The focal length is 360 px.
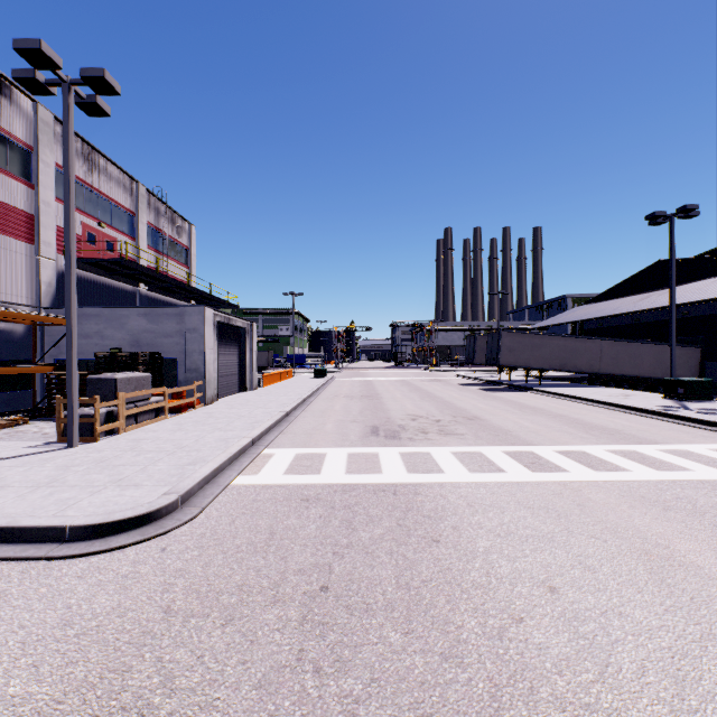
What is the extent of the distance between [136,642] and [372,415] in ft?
42.6

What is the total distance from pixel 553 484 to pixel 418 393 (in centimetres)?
1756

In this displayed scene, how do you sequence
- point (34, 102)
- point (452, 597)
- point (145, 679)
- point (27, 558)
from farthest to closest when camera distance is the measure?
1. point (34, 102)
2. point (27, 558)
3. point (452, 597)
4. point (145, 679)

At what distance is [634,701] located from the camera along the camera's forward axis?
2.72 meters

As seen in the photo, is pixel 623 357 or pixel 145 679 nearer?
pixel 145 679

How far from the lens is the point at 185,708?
270 centimetres

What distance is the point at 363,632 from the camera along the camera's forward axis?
3430mm

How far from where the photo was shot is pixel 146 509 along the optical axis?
5.59 m

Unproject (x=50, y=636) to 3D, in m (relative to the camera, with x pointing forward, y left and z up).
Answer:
(3.41, 2.93, -2.65)

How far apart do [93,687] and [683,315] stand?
3871 cm

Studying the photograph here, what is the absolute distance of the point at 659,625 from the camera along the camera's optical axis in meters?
3.48

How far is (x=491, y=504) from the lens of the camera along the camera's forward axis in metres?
6.32

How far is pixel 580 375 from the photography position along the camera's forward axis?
134 feet

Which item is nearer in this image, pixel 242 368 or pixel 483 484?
pixel 483 484

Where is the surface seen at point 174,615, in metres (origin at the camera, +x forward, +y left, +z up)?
(3.68, 1.89, -2.64)

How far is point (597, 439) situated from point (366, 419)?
8025mm

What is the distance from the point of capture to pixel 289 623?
3.55 meters

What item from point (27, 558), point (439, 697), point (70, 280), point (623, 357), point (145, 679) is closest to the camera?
point (439, 697)

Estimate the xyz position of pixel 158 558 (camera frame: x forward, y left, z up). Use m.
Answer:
(4.73, 2.64, -2.64)

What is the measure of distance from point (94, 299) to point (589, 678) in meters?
26.3

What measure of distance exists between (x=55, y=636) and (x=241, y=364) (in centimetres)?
2183

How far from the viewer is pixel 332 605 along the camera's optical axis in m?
3.80

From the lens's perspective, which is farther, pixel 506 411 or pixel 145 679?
pixel 506 411
